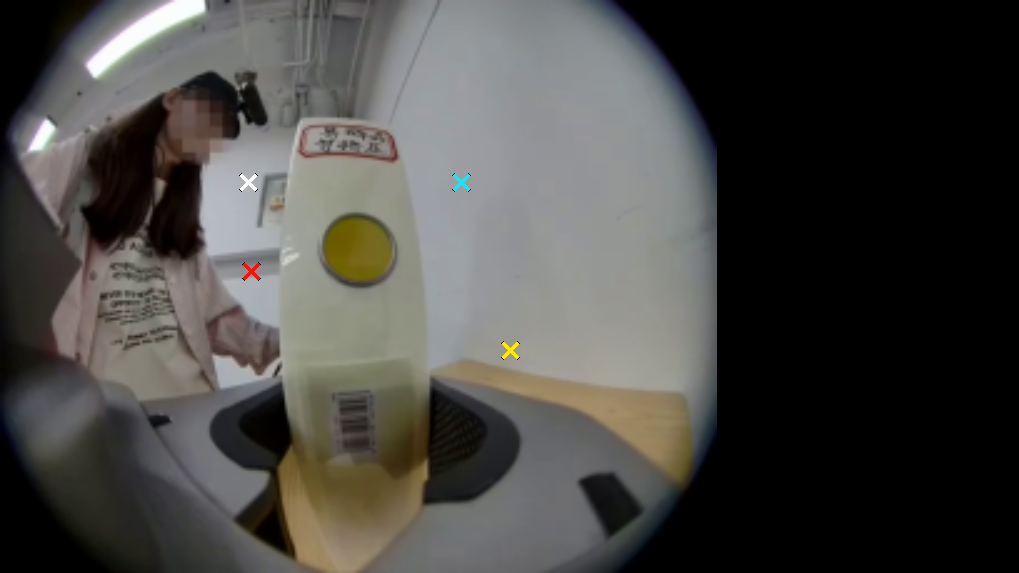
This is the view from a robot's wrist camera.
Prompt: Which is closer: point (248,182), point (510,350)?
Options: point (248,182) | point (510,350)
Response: point (510,350)

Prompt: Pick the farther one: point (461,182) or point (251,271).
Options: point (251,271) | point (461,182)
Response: point (251,271)

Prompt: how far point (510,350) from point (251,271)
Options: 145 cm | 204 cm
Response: 145 cm

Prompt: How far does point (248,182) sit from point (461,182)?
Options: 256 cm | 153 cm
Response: 153 cm

